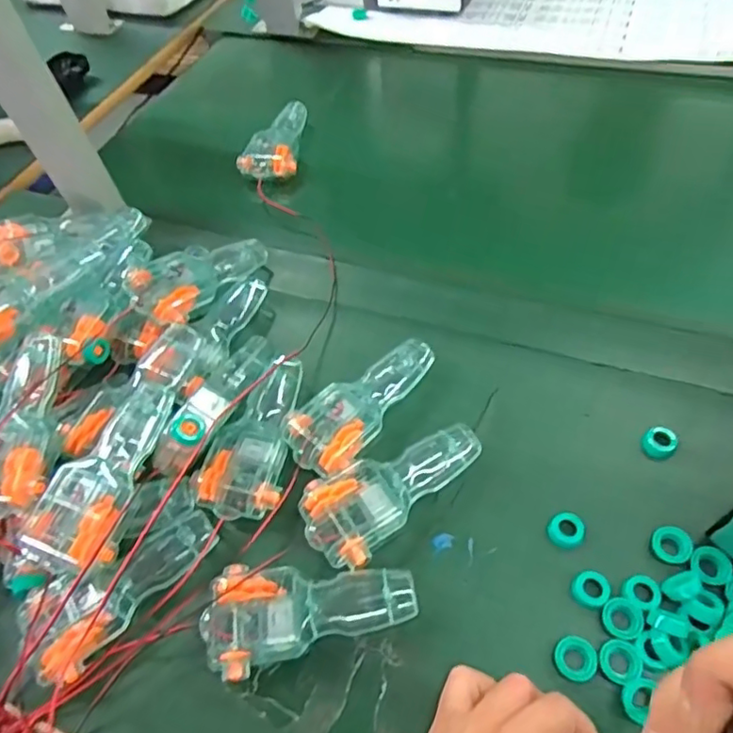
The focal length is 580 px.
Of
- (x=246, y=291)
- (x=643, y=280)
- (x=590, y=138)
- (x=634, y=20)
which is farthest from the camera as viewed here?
(x=643, y=280)

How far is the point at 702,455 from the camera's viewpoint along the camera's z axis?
38.8cm

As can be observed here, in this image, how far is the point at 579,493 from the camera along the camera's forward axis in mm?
391

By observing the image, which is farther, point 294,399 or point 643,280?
point 643,280

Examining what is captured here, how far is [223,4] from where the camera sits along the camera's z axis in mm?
885

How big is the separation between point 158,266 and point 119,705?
1.008ft

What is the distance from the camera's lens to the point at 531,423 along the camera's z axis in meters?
0.42

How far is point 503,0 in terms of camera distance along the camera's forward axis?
814 millimetres

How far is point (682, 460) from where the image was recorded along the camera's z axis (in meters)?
0.39

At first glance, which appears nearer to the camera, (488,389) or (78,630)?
(78,630)

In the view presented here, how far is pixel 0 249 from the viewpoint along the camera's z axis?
491mm

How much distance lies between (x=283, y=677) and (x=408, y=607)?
0.09 meters

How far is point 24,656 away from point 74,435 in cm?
13.7

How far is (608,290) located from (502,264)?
266 mm

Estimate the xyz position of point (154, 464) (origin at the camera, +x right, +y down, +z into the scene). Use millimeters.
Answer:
(-141, 65, 383)

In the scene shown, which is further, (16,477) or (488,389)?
(488,389)

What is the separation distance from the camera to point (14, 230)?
514mm

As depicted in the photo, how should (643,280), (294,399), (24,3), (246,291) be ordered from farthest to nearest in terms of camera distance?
(643,280), (24,3), (246,291), (294,399)

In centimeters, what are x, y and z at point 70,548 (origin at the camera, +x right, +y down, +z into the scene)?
(-17.4, 10.7, 33.9)

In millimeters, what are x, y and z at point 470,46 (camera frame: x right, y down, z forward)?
(137, -421, 762)

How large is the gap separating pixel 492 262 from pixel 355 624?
48.32 inches

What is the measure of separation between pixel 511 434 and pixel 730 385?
16.1 centimetres

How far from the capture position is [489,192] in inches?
53.83
